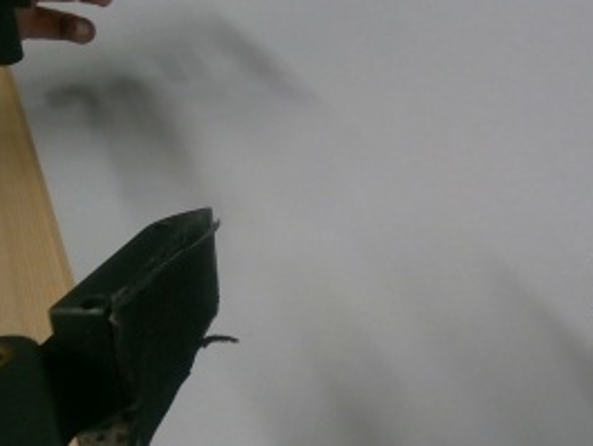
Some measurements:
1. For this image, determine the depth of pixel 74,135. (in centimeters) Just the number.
32.2
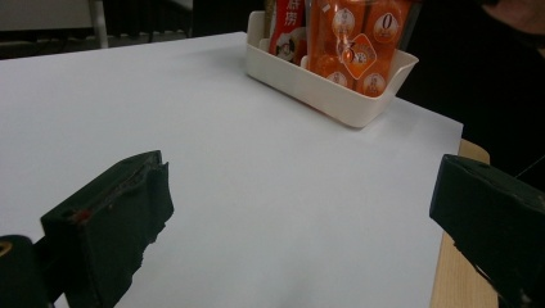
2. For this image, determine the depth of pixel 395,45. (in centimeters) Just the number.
35.9
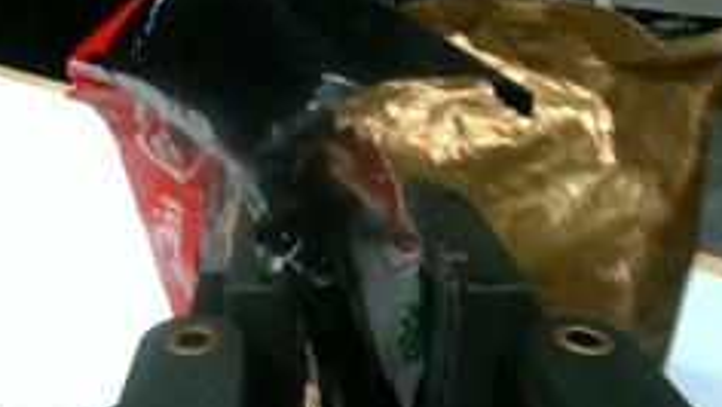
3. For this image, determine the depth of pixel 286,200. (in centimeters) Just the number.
7.9
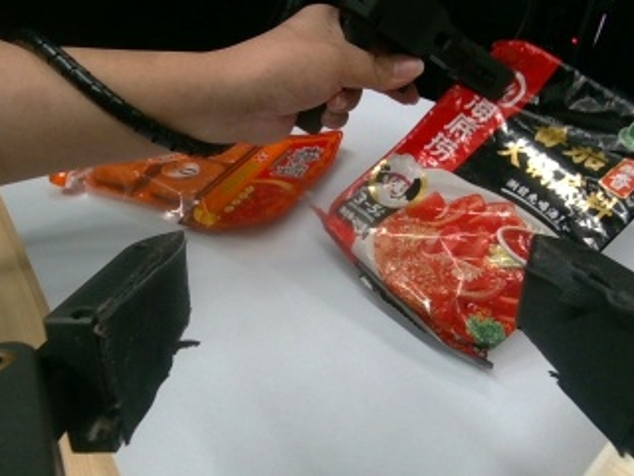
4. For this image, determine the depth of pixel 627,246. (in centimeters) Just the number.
33.9
